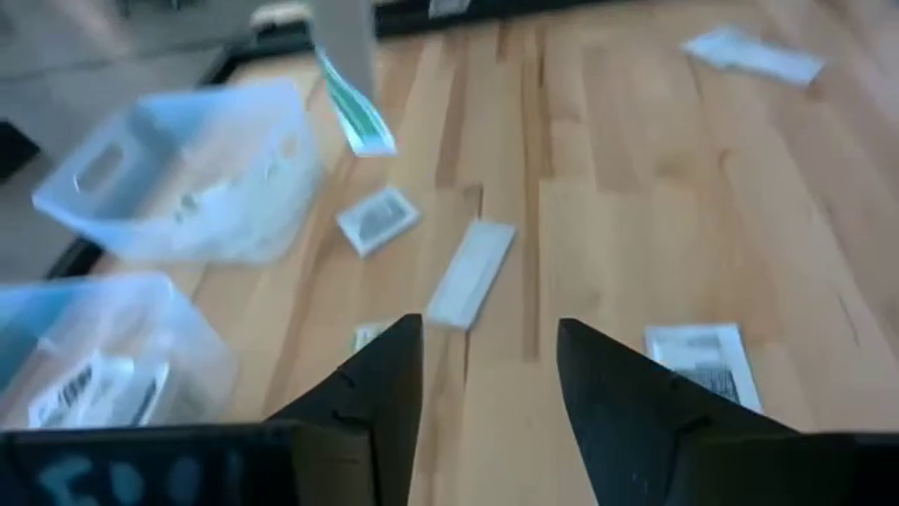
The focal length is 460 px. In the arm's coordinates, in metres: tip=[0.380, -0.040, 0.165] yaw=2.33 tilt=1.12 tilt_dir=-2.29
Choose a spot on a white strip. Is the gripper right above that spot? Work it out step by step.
White strip: pixel (472, 271)
Where the gripper would land: below the picture
Error right in the picture ≈ -0.024 m
Error up in the picture ≈ 0.149 m
Picture right, in the arm's axes = (cos(yaw), sin(yaw)) = (cos(2.33), sin(2.33)) = (-0.688, 0.725)
Picture up, in the arm's axes = (-sin(yaw), cos(yaw)) = (-0.725, -0.688)
Move = error right · picture right + error up · picture up = -0.024 · (-0.688, 0.725) + 0.149 · (-0.725, -0.688) = (-0.092, -0.120) m
Target = tip + move = (0.380, -0.040) + (-0.092, -0.120) = (0.288, -0.160) m
Length of the move = √((-0.092)² + (-0.120)²) = 0.151 m
Lined up (within 0.02 m)? 0.151 ≥ 0.02, so no
